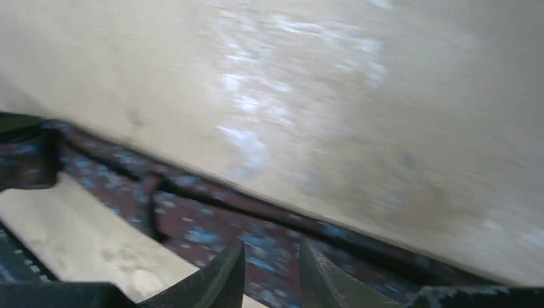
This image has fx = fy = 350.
Measured in 3D, the distance from the spot at pixel [227, 274] to the spot at pixel [211, 233] is 116 mm.
By my estimate, the spot at pixel [294, 104] is 163 mm from the camera.
Of the spot at pixel [418, 145] and the spot at pixel [210, 177], the camera is farther from the spot at pixel [210, 177].
From where the picture was taken, the spot at pixel [211, 233] is about 210 mm away.
